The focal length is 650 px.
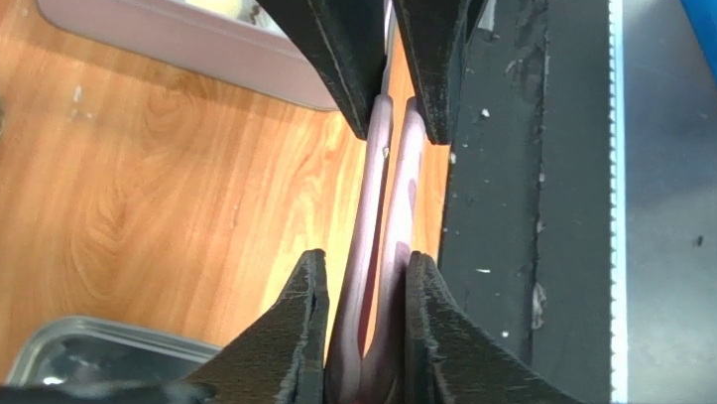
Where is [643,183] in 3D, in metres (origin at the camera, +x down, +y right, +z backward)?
(-0.013, 0.196, -0.438)

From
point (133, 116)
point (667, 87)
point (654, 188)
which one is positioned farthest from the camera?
point (667, 87)

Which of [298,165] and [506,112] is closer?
[298,165]

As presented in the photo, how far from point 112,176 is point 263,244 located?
8.3 centimetres

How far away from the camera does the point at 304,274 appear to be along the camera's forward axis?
0.127 meters

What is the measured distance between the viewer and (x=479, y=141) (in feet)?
1.337

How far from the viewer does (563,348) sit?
374 mm

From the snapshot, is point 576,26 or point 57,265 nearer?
point 57,265

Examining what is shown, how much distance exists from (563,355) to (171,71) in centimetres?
27.5

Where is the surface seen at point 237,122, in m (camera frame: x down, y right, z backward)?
(-0.044, -0.067, -0.360)

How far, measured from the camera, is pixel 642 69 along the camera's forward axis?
0.476 meters

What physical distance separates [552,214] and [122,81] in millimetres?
266

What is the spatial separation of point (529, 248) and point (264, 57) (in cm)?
19.3

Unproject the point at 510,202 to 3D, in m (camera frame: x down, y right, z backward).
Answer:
(0.000, 0.094, -0.398)

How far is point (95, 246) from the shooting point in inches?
12.34

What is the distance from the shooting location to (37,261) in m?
0.303

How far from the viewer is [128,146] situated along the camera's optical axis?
0.335 meters

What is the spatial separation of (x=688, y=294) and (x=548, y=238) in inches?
4.30

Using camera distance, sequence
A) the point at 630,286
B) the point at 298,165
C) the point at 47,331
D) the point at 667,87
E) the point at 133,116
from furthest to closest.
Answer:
the point at 667,87, the point at 630,286, the point at 298,165, the point at 133,116, the point at 47,331

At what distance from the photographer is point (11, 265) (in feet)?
0.980

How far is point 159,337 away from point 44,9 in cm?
17.9

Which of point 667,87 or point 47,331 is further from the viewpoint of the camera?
point 667,87

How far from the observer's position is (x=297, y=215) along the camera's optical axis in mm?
353
